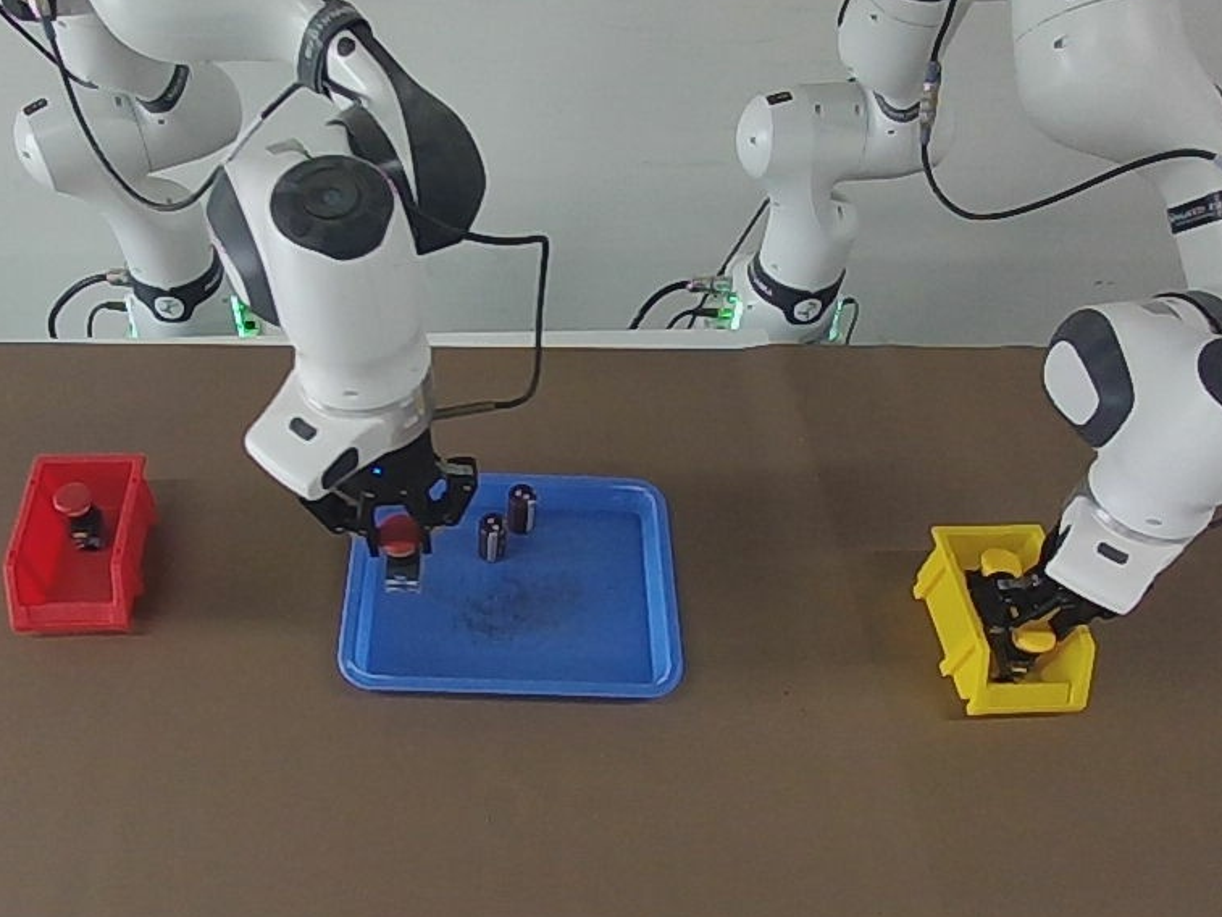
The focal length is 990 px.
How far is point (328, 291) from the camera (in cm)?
55.0
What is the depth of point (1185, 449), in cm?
67.5
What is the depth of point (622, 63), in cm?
160.8
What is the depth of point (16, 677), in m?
0.966
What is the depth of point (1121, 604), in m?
0.736
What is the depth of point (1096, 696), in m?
0.956
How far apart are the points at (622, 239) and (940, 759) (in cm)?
125.7
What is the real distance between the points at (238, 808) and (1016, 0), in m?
0.930
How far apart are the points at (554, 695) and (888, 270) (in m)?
1.437
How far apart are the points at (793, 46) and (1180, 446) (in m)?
1.171
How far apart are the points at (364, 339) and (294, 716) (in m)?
0.479
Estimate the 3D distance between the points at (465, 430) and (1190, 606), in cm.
80.1
